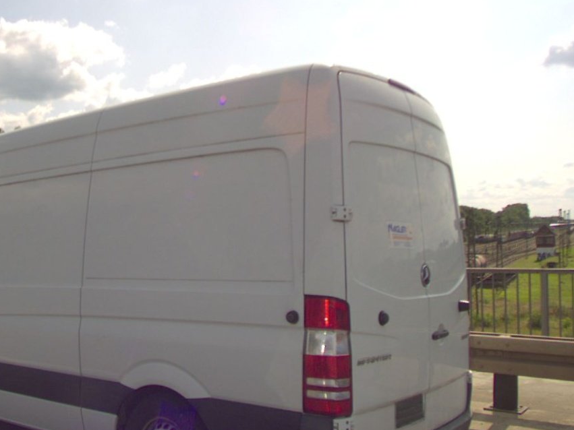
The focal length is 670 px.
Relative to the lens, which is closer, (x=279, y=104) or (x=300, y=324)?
(x=300, y=324)

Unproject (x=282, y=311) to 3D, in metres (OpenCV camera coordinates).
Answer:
(-0.03, 0.47, 3.42)

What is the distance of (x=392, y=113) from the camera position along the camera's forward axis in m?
3.37

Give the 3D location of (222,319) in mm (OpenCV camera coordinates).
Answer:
(-343, 547, 3604)

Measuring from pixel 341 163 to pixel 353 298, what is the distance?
0.64 meters

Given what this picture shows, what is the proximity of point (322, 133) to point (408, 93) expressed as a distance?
435 millimetres

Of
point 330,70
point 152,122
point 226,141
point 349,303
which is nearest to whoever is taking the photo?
point 349,303

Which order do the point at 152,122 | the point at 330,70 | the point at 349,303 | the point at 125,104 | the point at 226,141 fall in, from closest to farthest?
the point at 349,303 < the point at 330,70 < the point at 226,141 < the point at 152,122 < the point at 125,104

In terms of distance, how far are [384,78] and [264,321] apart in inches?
51.1

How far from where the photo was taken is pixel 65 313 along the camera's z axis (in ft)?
14.1

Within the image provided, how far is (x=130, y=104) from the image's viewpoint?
4.33 metres

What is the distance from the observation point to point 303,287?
3398 millimetres

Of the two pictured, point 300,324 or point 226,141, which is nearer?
point 300,324

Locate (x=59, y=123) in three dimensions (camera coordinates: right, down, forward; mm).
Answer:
(-1645, -661, 4722)

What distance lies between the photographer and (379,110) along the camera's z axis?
337 cm

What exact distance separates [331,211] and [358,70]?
2.26 ft

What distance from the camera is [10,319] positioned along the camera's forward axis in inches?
182

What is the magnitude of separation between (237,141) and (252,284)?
0.77 m

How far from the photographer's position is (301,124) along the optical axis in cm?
355

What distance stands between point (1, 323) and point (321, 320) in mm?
2661

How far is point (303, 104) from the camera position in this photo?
358cm

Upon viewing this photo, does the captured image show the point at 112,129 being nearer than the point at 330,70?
No

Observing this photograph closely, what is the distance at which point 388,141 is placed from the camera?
3212 millimetres
